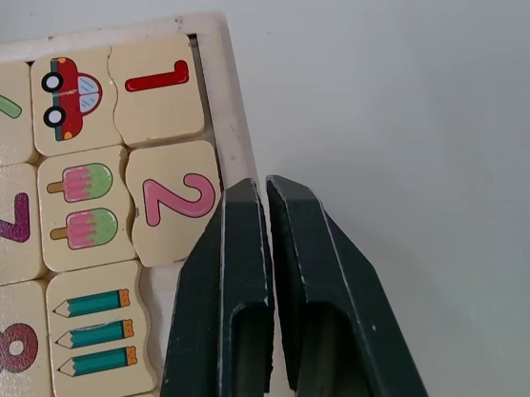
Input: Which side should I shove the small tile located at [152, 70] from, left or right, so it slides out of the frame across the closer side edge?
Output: right
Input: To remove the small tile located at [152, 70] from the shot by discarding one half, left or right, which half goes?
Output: left
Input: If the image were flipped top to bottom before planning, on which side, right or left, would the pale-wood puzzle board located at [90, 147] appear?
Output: left
